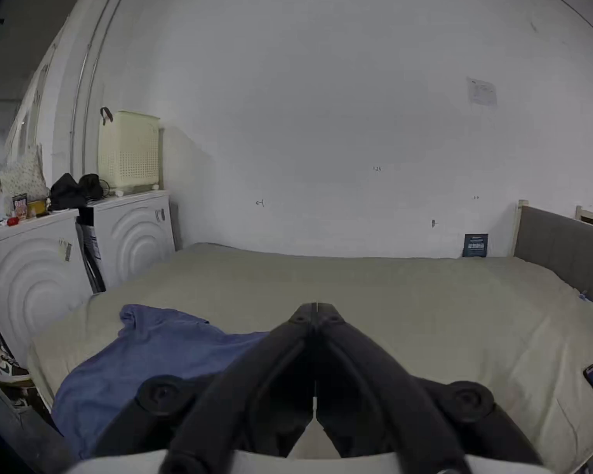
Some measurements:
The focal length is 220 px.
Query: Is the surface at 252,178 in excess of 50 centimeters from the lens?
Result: yes
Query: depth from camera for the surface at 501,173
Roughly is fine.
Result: approx. 86 centimeters
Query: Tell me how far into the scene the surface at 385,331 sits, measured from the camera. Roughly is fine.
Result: approx. 56 centimeters
